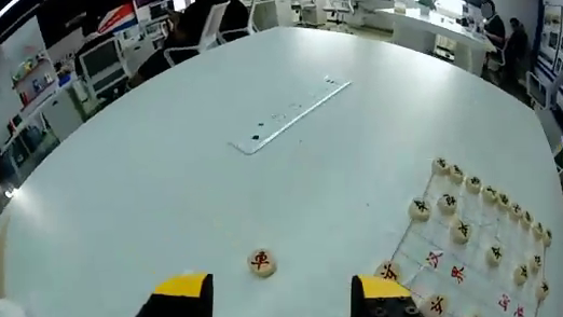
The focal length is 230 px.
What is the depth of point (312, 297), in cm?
18.4
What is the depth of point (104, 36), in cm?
140.7
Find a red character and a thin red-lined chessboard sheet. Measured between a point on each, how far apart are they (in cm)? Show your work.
Red character: at (261, 263), depth ~ 20.5 cm
Thin red-lined chessboard sheet: at (458, 272), depth ~ 16.5 cm
Gap in the image plane ~ 21.1 cm
Depth gap = 20.5 - 16.5 = 4.0 cm
Straight-line distance = sqrt(gap in the image plane**2 + depth gap**2) = sqrt(21.1**2 + 4.0**2) = 21.5 cm
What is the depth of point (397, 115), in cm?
35.4
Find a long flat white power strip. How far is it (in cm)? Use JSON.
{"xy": [291, 113], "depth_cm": 38.4}
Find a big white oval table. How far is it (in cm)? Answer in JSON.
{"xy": [173, 164], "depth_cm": 33.3}
